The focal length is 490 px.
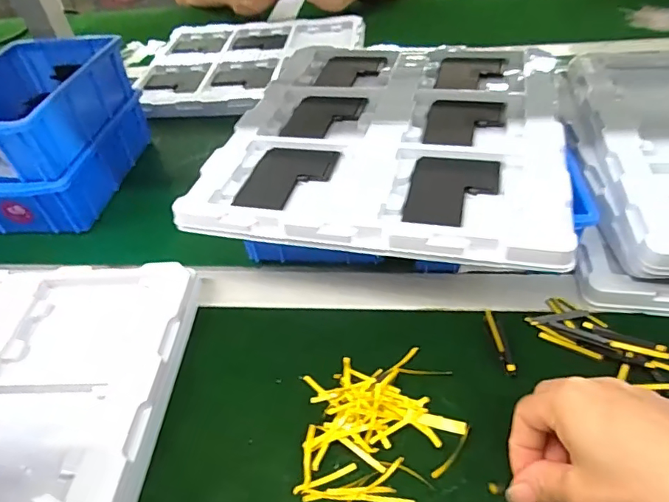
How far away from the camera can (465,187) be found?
1.216 feet

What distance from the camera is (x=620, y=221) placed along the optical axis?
37.4 cm

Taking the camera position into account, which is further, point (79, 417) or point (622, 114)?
point (622, 114)

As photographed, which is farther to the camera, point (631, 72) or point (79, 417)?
point (631, 72)

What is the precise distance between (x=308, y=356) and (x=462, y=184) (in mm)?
172

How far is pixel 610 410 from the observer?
0.730 ft

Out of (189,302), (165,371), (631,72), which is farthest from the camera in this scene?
(631,72)

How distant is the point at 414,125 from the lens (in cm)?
43.6

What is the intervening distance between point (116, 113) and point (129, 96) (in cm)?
3.5

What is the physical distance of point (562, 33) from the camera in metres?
0.916

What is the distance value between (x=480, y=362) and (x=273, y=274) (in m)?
0.187

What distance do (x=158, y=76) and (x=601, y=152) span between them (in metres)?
0.594

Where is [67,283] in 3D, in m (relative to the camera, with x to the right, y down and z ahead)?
(-0.222, 0.027, 0.411)

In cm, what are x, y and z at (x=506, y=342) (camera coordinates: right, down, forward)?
(11.9, 6.4, 34.3)

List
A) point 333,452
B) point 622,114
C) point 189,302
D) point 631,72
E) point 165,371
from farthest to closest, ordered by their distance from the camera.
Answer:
point 631,72, point 622,114, point 189,302, point 165,371, point 333,452

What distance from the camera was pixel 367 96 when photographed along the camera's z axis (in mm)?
491

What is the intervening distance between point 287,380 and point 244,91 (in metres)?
0.445

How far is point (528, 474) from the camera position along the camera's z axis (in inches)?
10.49

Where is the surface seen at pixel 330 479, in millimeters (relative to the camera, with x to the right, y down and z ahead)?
(-3, 134, 290)

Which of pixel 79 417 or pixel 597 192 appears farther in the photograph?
pixel 597 192

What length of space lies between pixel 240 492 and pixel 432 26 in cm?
89.9

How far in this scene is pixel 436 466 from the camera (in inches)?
11.41

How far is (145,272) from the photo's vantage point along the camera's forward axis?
40.9cm
